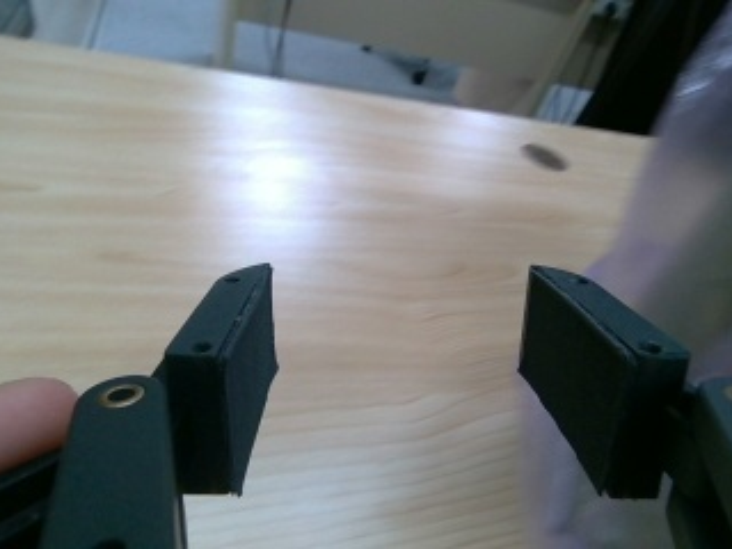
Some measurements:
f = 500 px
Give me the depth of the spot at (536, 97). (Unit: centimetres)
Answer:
About 189 cm
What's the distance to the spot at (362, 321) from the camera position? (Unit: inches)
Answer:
About 10 in
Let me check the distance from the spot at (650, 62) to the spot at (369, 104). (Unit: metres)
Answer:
About 1.23 m
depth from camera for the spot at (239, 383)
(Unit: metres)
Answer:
About 0.08 m
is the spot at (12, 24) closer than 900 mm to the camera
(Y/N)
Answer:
N
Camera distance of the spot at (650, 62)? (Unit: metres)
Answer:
About 1.34 m
